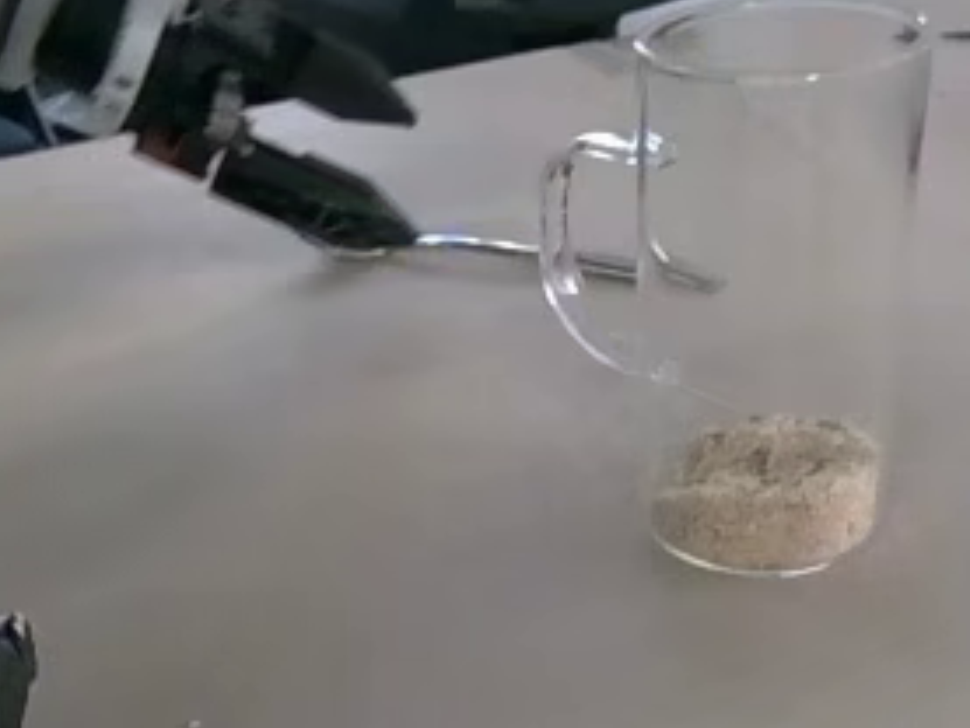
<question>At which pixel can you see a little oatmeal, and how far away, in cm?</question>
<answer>x=772, y=488, 32.7cm</answer>
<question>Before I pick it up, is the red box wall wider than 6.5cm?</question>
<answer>I can't find the red box wall in this picture.</answer>
